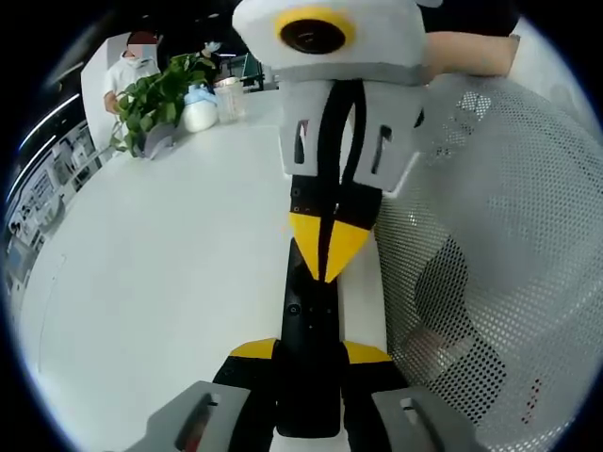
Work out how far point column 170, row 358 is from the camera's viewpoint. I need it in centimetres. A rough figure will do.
Point column 170, row 358 sits about 11 centimetres away.
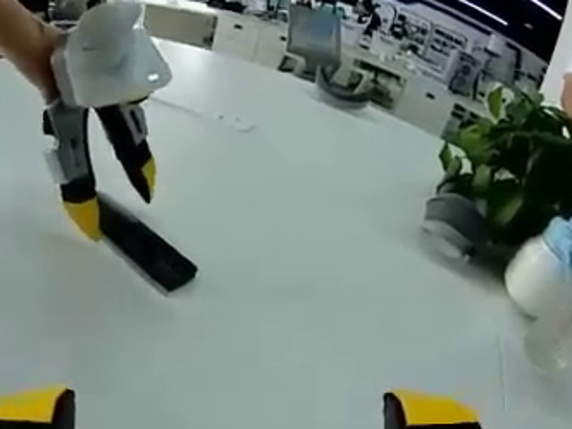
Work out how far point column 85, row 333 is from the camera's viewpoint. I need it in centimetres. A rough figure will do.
Point column 85, row 333 sits about 23 centimetres away.
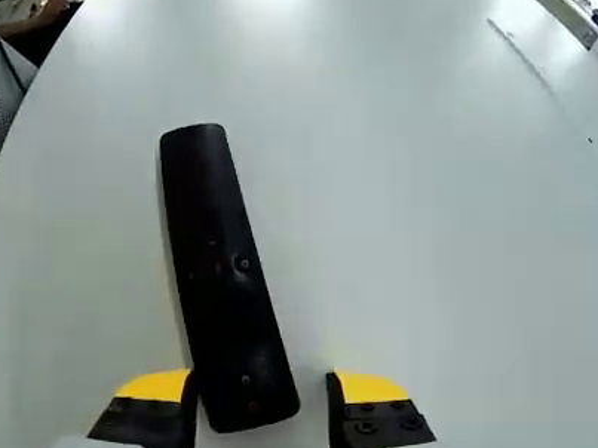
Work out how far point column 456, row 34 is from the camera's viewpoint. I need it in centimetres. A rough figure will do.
Point column 456, row 34 sits about 28 centimetres away.
